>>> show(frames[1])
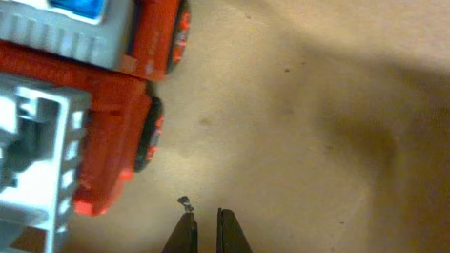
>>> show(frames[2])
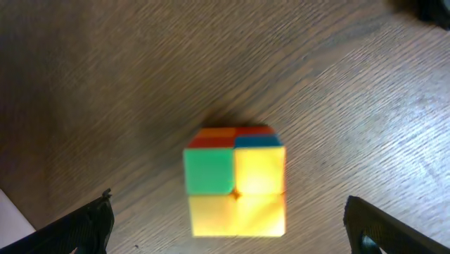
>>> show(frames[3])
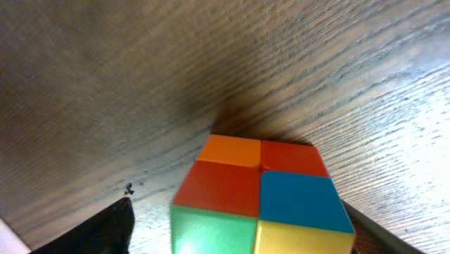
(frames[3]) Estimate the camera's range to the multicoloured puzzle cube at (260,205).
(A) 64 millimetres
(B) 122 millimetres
(A)
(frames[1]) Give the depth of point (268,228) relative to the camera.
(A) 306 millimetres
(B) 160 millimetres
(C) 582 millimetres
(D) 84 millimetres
(B)
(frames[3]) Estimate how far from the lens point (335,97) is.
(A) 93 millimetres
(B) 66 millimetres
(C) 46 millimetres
(A)
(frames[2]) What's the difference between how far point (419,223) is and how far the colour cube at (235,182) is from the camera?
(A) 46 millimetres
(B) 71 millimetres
(A)
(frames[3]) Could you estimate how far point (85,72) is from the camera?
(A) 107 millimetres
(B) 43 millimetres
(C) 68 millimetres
(A)
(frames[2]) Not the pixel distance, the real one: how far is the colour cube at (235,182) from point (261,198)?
16 millimetres.
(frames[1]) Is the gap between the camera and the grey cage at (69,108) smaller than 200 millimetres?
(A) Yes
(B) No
(A)
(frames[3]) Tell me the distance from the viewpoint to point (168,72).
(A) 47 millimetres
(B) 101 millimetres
(B)
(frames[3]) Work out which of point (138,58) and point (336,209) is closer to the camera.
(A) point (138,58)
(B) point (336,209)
(B)
